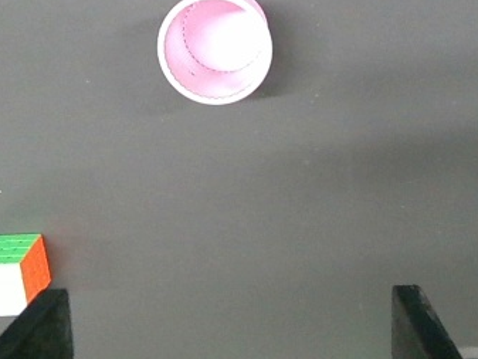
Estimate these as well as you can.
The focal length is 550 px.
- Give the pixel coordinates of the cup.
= (214, 47)
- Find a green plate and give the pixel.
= No green plate in view.
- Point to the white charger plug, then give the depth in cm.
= Not in view.
